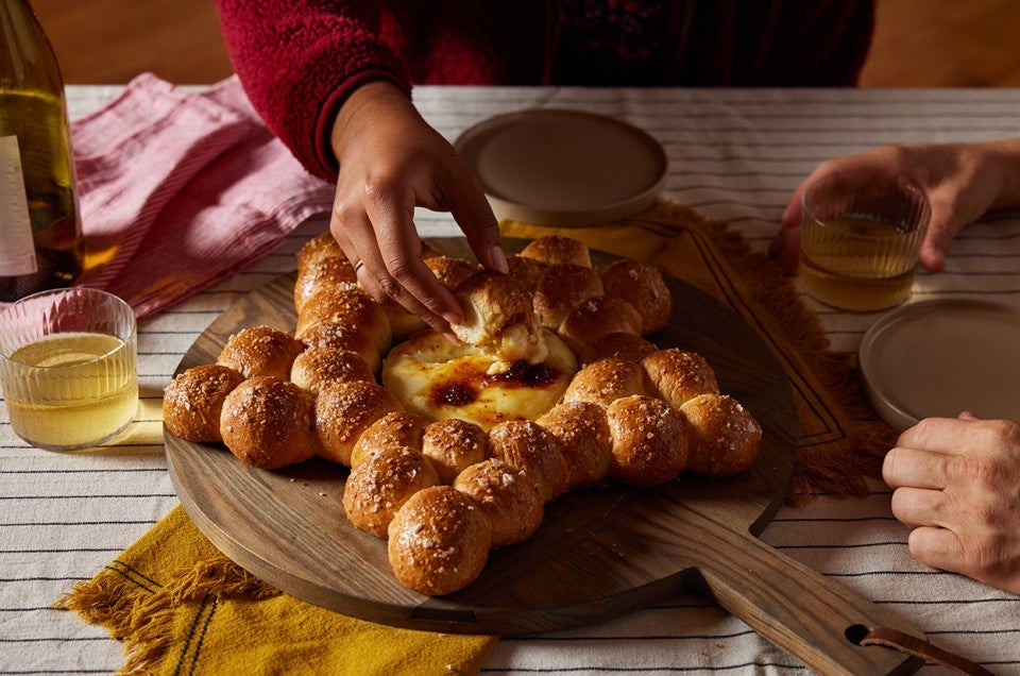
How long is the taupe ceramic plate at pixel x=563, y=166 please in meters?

Approximately 0.144 m

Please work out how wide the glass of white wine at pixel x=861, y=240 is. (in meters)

Approximately 0.077 m

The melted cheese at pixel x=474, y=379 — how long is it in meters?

Approximately 0.104 m

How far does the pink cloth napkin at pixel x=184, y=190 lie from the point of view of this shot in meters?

Approximately 1.137 m

